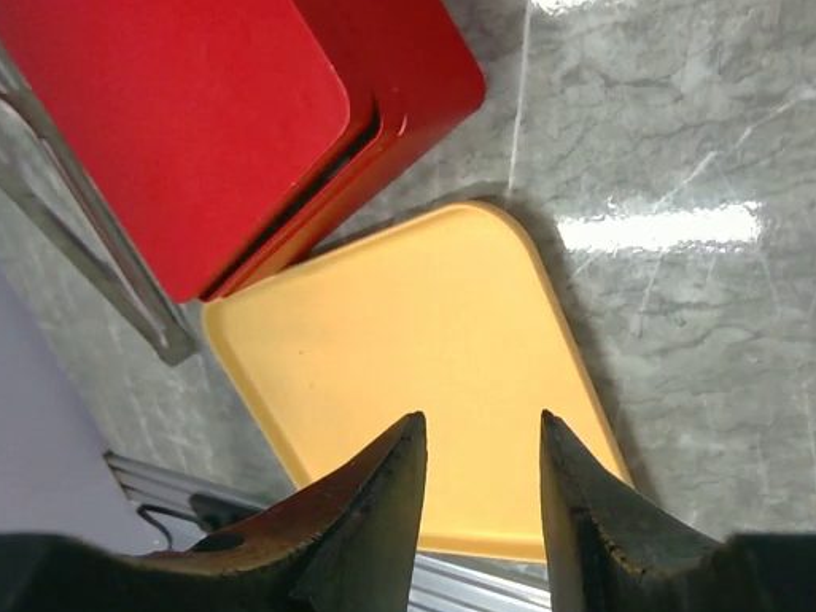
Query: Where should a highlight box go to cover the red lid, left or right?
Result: left
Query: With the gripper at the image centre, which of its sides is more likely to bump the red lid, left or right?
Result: left
